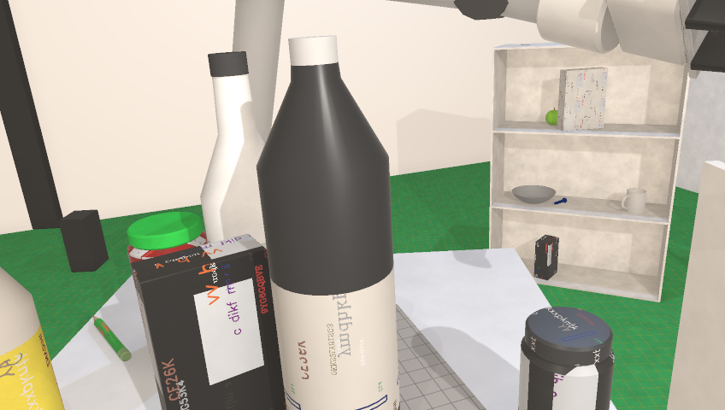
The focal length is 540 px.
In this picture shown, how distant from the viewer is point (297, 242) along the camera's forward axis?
335 mm

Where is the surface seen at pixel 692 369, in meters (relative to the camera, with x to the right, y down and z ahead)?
(0.485, 0.242, 0.795)

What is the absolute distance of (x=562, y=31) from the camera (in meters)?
0.449

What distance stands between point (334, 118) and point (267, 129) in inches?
9.51

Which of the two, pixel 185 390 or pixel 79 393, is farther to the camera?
pixel 79 393

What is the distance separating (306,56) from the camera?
1.064 ft

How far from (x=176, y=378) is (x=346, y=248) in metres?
0.163

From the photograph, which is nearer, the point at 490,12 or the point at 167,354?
the point at 167,354

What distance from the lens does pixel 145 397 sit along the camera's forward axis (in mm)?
502

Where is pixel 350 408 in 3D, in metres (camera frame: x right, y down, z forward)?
(-0.009, 0.140, 0.372)

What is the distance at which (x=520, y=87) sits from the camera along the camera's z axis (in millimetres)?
2243

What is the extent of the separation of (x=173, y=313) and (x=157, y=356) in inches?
1.28

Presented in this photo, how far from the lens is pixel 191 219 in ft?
1.771

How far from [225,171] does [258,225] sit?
0.169 feet

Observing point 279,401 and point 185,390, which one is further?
point 279,401

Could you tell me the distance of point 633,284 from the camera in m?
2.179

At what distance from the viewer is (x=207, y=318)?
384 millimetres
